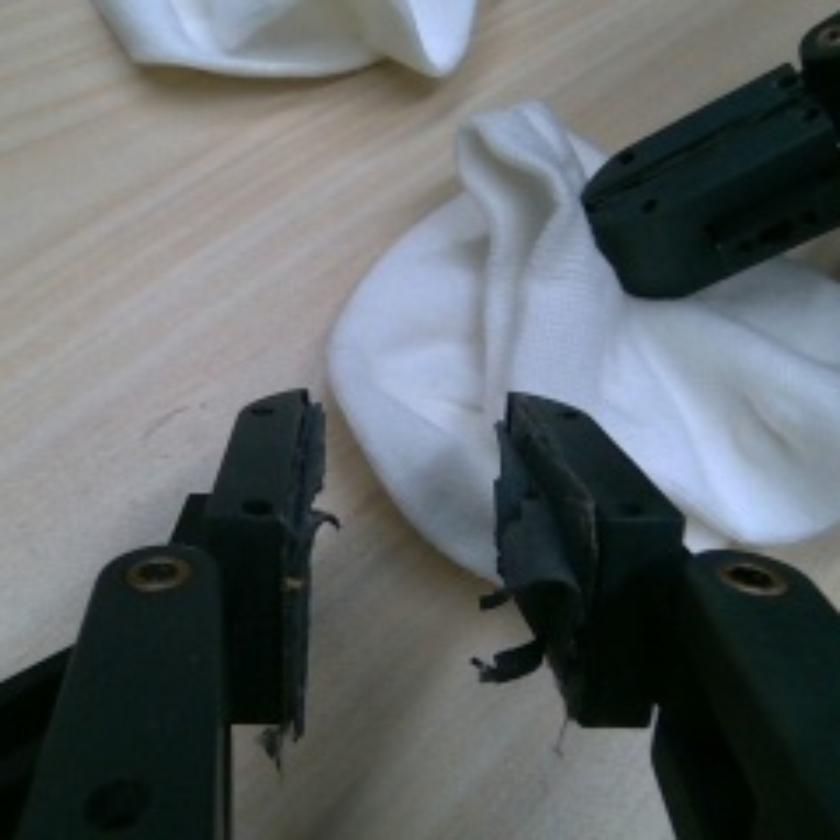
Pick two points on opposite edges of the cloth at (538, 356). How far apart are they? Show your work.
Actual size ≈ 8.6 cm
Opposite edges: (380, 262), (825, 528)
Size in the image = √((825 - 380)² + (528 - 262)²) = 518 px
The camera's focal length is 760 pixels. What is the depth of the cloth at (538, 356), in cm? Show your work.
Depth = focal length · actual size / size in the image = 760 · 8.6 / 518 = 12.6 cm
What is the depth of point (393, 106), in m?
0.18
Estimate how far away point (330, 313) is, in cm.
14.4
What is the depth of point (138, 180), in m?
0.16
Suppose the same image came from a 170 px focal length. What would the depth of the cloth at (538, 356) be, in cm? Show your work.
Depth = focal length · actual size / size in the image = 170 · 8.6 / 518 = 2.8 cm
